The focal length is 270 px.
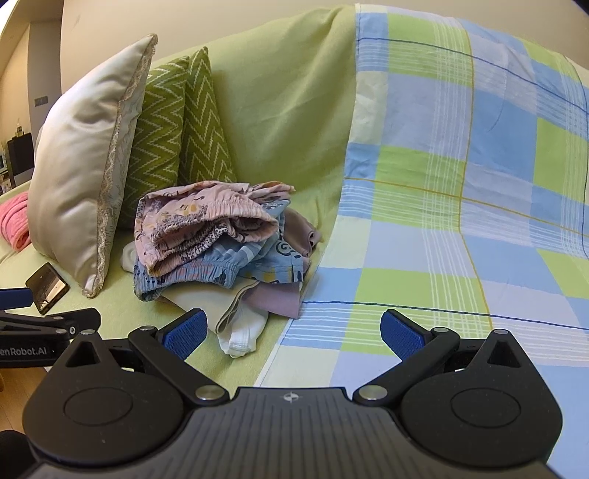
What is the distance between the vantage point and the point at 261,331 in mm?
301

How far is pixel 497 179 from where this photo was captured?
41.2cm

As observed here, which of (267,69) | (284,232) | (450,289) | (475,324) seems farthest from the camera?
(267,69)

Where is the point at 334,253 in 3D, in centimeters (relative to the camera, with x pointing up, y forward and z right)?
(-0.7, 41.8, 6.7)

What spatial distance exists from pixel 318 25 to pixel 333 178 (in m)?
0.358

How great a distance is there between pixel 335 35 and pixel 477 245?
488mm

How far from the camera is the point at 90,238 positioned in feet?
1.161

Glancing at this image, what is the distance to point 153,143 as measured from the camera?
0.483 meters

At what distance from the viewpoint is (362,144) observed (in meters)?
0.484

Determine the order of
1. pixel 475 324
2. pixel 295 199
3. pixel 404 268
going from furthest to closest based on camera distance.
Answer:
1. pixel 295 199
2. pixel 404 268
3. pixel 475 324

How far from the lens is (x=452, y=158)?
0.431 metres

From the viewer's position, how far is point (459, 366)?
0.077 m

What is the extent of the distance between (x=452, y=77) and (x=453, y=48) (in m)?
0.068

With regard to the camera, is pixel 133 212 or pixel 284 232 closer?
pixel 284 232

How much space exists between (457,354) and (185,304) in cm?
28.5

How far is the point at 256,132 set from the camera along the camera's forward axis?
0.594 metres

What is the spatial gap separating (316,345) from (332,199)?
42.1 cm

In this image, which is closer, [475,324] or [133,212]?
[475,324]

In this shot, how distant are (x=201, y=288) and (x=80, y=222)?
257 millimetres

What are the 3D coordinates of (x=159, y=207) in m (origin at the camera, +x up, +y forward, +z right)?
(0.068, 0.406, -0.213)

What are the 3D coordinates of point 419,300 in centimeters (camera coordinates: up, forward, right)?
(-6.3, 30.8, 15.8)

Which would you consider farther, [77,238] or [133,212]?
[133,212]

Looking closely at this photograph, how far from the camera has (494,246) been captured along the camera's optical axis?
402mm
